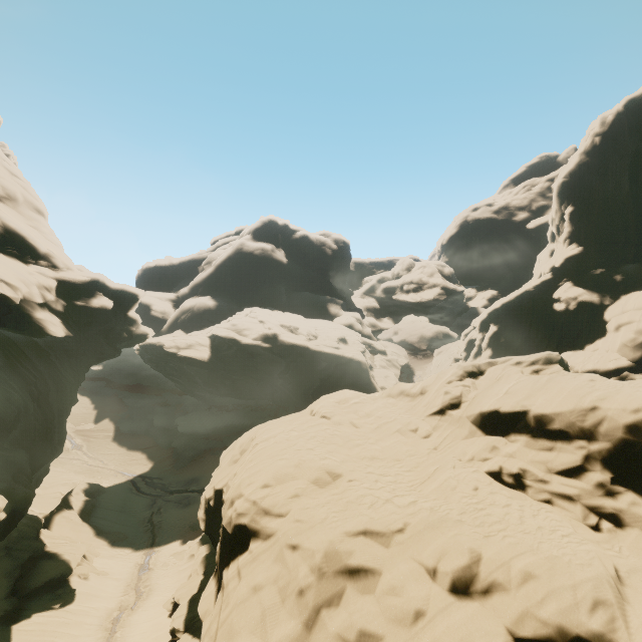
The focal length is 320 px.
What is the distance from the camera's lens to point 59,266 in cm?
2631

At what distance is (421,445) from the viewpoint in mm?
16625

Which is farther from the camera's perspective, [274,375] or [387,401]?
[274,375]

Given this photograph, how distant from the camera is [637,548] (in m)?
10.2

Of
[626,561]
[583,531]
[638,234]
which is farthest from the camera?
[638,234]

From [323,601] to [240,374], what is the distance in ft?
125

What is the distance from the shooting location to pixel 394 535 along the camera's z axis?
36.2ft

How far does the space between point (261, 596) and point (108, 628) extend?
1589 cm

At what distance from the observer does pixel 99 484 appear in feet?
122

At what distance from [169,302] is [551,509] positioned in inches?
3162

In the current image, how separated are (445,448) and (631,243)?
43.4m

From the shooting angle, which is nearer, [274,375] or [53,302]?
[53,302]

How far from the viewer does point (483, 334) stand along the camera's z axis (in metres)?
48.1

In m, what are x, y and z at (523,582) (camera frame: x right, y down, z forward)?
(5.70, 7.37, 9.05)

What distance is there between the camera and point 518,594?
8852 millimetres

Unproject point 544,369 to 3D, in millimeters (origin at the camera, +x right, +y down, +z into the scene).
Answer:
(13124, 2861, 18875)

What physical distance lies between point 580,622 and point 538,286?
43.9m

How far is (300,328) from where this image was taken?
173 feet

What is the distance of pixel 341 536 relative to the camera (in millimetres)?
10922

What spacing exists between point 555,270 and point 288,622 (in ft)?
165

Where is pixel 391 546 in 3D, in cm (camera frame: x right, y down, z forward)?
(237, 755, 1076)

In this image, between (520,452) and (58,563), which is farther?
(58,563)

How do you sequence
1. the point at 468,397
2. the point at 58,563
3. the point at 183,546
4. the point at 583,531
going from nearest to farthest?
1. the point at 583,531
2. the point at 468,397
3. the point at 58,563
4. the point at 183,546
